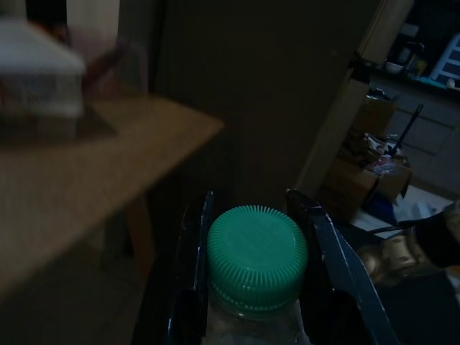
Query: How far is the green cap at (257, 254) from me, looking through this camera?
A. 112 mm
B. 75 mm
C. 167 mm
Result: B
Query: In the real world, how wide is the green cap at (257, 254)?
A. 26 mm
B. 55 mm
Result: A
